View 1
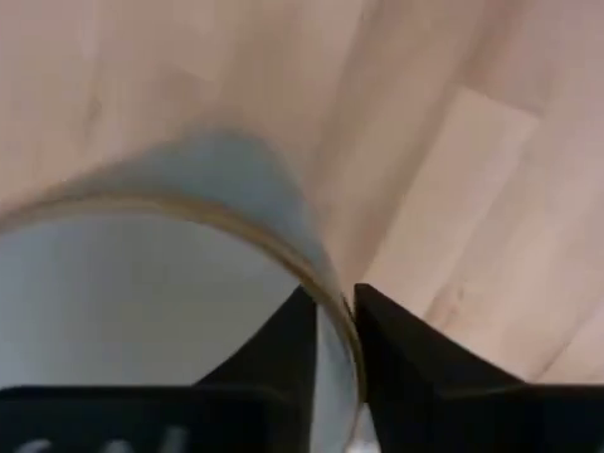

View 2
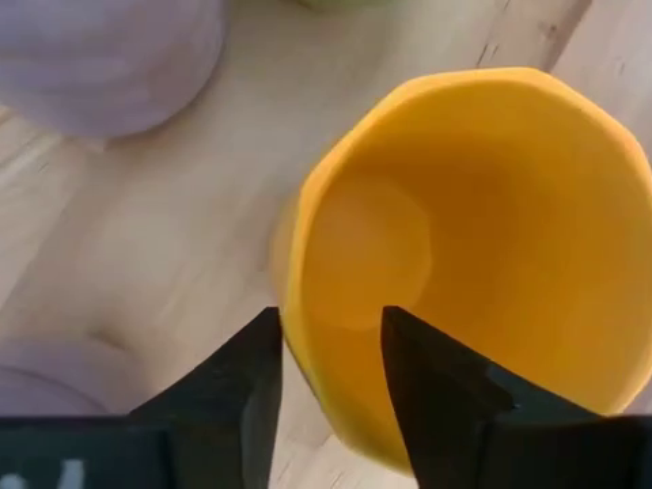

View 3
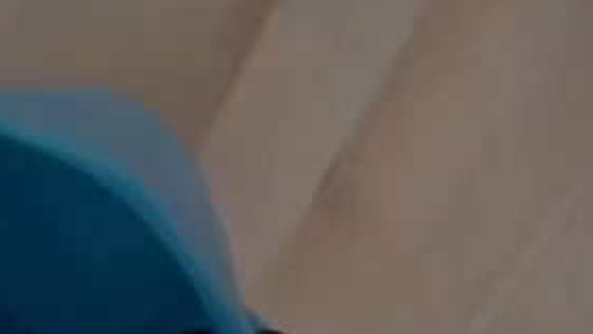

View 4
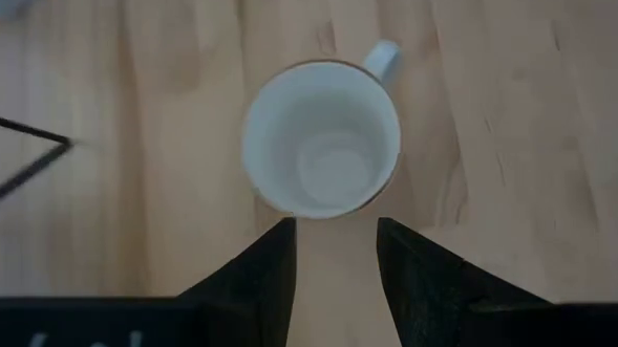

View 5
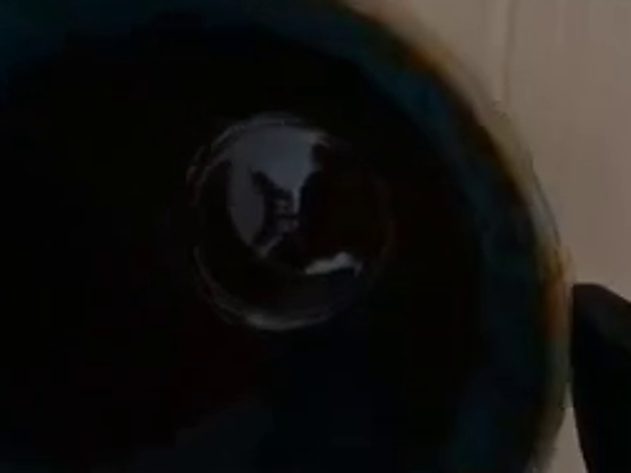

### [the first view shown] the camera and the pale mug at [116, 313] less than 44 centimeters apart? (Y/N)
Y

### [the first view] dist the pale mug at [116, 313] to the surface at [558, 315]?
around 24.0 centimeters

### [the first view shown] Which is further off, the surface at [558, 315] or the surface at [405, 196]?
the surface at [558, 315]

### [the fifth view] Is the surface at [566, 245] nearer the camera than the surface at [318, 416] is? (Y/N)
N

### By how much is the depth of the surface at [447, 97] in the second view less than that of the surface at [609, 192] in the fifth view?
11.5 centimeters

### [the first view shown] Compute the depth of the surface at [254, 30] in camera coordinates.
around 16.2 centimeters

